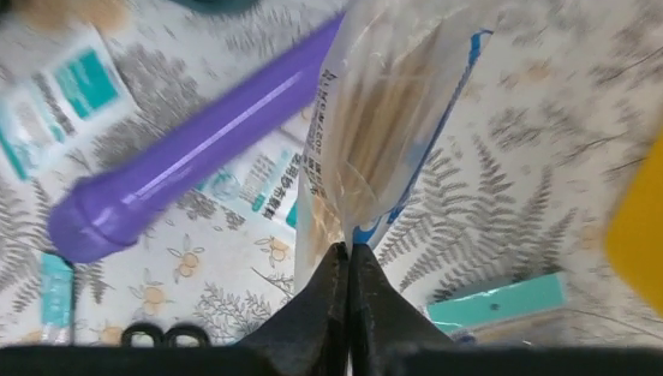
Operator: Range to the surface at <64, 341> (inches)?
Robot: approx. 14.0 inches
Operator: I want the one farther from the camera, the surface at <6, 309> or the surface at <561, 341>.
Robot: the surface at <6, 309>
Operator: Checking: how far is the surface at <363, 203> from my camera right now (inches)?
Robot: approx. 5.5 inches
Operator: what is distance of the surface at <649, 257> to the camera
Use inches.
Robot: approx. 8.4 inches
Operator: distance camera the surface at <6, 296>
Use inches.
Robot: approx. 14.4 inches
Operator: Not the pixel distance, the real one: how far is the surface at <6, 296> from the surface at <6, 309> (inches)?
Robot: approx. 0.4 inches
